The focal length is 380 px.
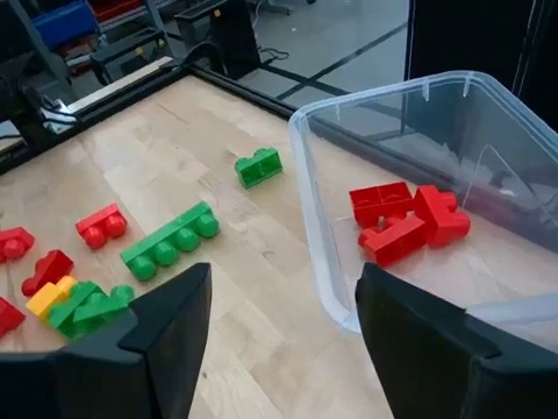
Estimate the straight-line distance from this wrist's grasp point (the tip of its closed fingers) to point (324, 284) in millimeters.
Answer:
120

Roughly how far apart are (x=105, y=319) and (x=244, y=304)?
0.155m

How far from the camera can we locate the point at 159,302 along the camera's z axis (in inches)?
2.93

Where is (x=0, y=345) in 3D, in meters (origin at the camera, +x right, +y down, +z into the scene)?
(-0.336, 0.163, 0.423)

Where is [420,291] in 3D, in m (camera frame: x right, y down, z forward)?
(0.032, 0.019, 0.088)

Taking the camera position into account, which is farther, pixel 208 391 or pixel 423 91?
pixel 423 91

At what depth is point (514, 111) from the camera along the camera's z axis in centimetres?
31.0

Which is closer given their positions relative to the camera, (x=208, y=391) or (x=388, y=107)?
(x=208, y=391)

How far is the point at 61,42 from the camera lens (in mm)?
3296

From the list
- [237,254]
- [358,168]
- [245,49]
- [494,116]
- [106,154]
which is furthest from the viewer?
[245,49]

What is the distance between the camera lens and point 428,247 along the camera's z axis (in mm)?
406

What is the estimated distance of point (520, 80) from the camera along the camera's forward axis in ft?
4.187

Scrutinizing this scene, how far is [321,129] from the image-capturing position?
39.5cm

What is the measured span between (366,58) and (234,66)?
3.149ft

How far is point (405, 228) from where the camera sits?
1.275 ft

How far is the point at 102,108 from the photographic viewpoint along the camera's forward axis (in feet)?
2.666

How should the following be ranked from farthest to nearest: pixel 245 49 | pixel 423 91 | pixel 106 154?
pixel 245 49 > pixel 106 154 > pixel 423 91

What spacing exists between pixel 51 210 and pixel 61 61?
131.23 inches

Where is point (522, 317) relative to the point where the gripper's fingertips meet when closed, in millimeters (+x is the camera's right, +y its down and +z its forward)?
(119, 35, 85)

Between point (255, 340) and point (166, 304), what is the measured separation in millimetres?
315

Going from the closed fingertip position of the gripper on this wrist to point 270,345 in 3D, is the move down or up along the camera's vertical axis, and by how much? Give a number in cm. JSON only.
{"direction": "down", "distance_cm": 11.2}

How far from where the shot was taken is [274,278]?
41.8cm

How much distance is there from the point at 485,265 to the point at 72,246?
0.525m

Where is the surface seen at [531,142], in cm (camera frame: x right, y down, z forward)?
(18.7, -5.0, 29.1)

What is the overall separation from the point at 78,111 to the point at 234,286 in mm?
662

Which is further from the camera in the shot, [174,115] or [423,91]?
[174,115]

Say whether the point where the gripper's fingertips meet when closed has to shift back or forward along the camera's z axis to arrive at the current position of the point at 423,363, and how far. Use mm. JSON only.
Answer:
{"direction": "back", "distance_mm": 35}
